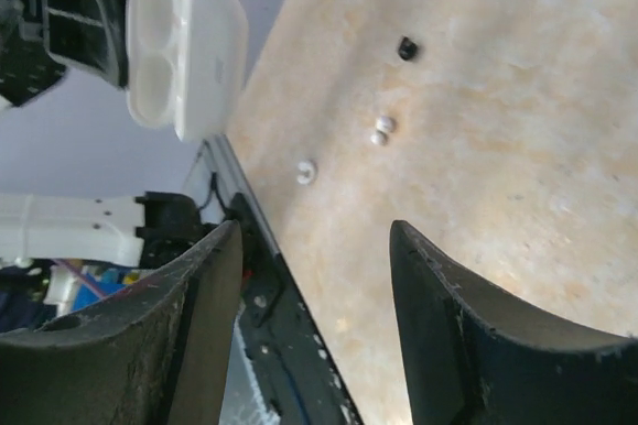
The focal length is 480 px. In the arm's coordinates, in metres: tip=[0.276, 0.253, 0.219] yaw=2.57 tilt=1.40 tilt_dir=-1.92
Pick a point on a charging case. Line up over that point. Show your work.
Charging case: at (186, 18)
Where the gripper would land: (612, 295)
Offset right in the image: about -0.031 m
Offset up in the image: about 0.083 m
Image right, in the arm's axes = (cos(yaw), sin(yaw)) = (cos(2.57), sin(2.57)) = (-0.841, 0.541)
Image up, in the arm's axes = (-sin(yaw), cos(yaw)) = (-0.541, -0.841)
Move = offset right * image right + offset up * image up = -0.031 * (-0.841, 0.541) + 0.083 * (-0.541, -0.841) = (-0.019, -0.087) m
Target = tip + move = (0.276, 0.253) + (-0.019, -0.087) = (0.257, 0.166) m
Distance to move = sqrt((-0.019)^2 + (-0.087)^2) = 0.089 m
Already lined up (within 0.02 m)? 0.089 >= 0.02, so no
